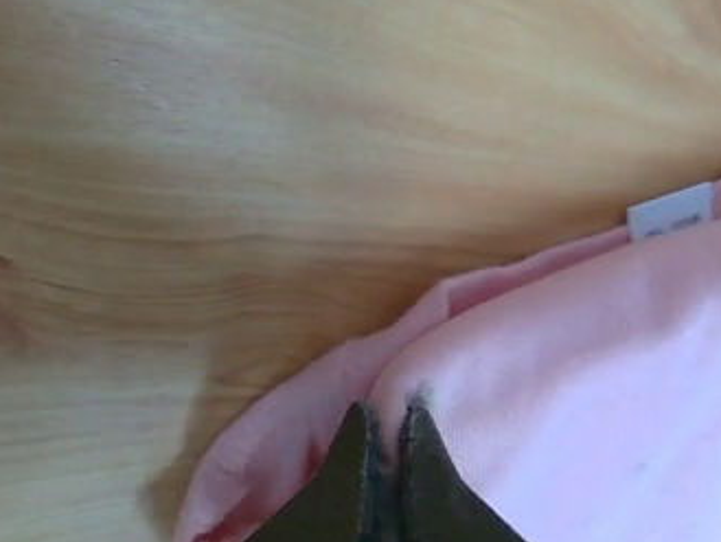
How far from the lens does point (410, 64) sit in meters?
0.145

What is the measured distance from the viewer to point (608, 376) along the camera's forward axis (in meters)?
0.179

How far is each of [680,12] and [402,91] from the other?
6.6 cm

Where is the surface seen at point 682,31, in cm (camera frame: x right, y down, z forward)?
(6.6, -4.9, 17.4)

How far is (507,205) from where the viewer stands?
17.2 centimetres

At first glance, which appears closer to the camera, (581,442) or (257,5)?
(257,5)

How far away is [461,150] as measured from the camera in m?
0.159

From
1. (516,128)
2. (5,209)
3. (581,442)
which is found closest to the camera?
(5,209)

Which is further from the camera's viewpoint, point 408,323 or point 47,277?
point 408,323

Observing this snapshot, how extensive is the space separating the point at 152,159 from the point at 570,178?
0.089 meters

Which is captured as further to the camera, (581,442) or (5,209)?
(581,442)

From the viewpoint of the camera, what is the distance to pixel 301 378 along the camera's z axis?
0.533 feet

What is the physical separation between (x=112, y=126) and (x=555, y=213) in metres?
0.095

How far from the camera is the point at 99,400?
0.145m

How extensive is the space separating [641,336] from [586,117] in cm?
4.8

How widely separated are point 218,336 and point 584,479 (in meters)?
0.096

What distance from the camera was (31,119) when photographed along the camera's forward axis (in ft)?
0.389

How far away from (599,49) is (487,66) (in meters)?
0.027

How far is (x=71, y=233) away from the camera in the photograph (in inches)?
5.07

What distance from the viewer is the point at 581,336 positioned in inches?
6.85

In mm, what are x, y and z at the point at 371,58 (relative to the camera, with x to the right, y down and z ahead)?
(2, -34, 141)

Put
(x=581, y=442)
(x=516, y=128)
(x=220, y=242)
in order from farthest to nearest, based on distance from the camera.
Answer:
(x=581, y=442) > (x=516, y=128) > (x=220, y=242)

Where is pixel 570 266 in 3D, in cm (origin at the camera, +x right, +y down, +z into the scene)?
(4.6, -0.1, 18.5)
